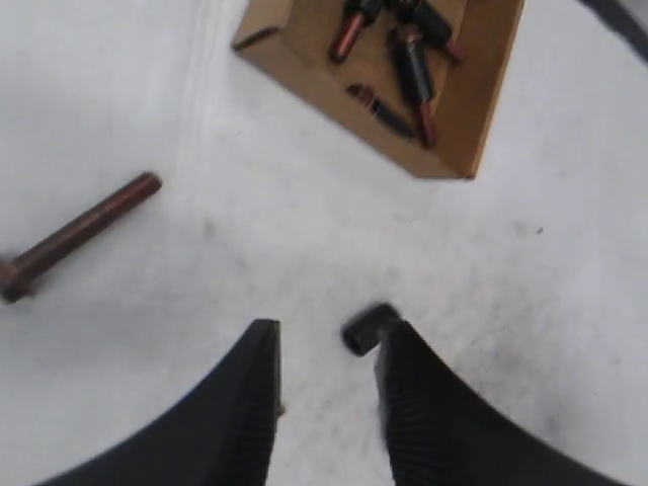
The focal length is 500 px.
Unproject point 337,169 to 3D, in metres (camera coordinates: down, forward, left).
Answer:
(-0.030, 0.285, -0.007)

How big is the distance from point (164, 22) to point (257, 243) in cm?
11.0

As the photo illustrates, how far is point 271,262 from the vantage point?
0.849 ft

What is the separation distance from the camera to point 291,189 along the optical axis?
26.5 centimetres

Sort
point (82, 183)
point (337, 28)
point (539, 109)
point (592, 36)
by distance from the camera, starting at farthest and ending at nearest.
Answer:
point (592, 36) → point (539, 109) → point (337, 28) → point (82, 183)

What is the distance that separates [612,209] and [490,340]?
232 mm

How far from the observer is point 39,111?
19.3 centimetres

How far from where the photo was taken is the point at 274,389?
0.106 meters

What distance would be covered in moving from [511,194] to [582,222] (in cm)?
12.0

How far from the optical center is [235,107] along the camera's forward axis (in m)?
0.244

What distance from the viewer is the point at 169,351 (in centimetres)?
22.7

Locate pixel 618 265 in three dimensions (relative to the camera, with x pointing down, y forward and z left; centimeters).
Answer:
(4.6, 52.0, -30.2)

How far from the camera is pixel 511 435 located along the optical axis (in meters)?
0.072

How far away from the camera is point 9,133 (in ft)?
0.612

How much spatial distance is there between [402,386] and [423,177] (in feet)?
0.775

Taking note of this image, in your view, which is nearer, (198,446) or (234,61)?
(198,446)

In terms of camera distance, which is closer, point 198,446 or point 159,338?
point 198,446

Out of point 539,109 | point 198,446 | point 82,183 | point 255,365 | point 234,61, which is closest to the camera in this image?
point 198,446

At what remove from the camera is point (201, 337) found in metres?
0.236

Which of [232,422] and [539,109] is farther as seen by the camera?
[539,109]

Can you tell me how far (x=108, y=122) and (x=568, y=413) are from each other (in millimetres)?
456

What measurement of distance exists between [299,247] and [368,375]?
0.095 m

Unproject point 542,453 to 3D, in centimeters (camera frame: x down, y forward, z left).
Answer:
(3.1, 6.7, -2.9)
